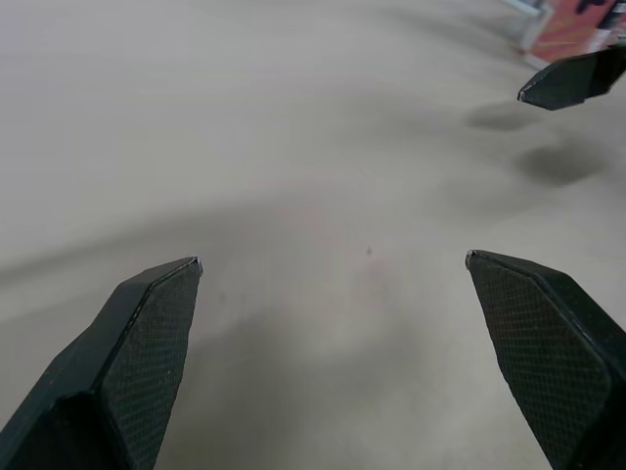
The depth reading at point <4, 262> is 11.0 centimetres.
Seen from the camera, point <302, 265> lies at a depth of 13.6 centimetres.
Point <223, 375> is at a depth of 10.1 centimetres.
